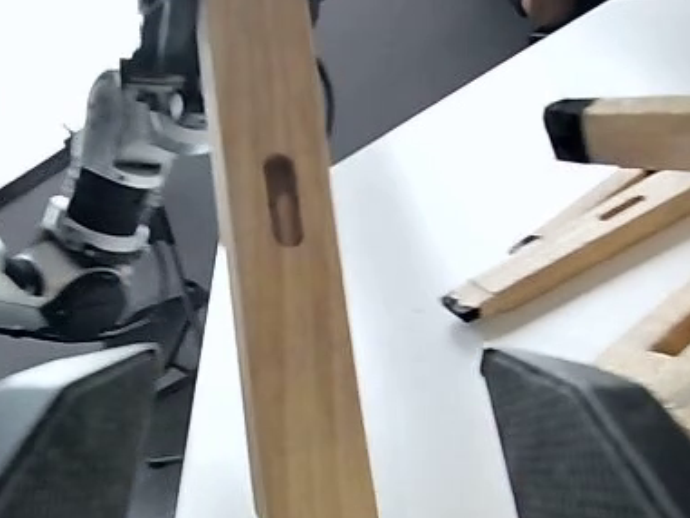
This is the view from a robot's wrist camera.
(1) What distance is point (x=549, y=232) from the camera at?
Solution: 16.4 inches.
(2) How far back from the lens is point (x=143, y=174)?
Solution: 15.3 inches.
(3) Which is nearer to the camera, would you say: point (x=38, y=393) or point (x=480, y=330)?
Solution: Point (x=38, y=393).
(4) Point (x=602, y=230) is how far from the camera?
Solution: 15.1 inches.
(5) distance from camera to point (x=517, y=397)?
Solution: 3.5 inches.
(6) distance from camera to point (x=178, y=136)?
Solution: 14.3 inches.
